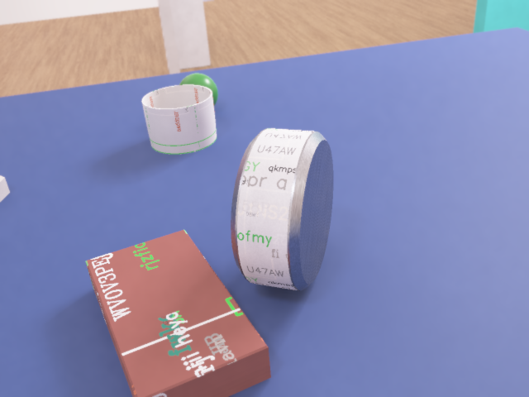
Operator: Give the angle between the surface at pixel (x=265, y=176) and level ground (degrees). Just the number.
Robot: 37
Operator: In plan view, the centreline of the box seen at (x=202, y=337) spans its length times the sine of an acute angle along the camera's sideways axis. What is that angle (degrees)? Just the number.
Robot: 24
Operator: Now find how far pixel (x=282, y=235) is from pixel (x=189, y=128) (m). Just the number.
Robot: 0.228
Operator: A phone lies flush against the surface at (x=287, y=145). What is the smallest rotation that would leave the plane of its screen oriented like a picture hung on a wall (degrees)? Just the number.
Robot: 79
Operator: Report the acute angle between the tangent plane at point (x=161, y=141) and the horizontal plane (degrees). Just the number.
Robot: 88
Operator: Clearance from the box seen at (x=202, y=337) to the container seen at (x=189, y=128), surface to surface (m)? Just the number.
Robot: 0.151
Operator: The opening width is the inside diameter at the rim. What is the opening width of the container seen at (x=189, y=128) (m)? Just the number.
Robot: 0.058
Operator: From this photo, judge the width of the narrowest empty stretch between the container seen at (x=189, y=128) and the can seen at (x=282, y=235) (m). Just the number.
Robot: 0.148
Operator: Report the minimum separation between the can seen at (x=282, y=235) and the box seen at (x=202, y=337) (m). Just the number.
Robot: 0.011
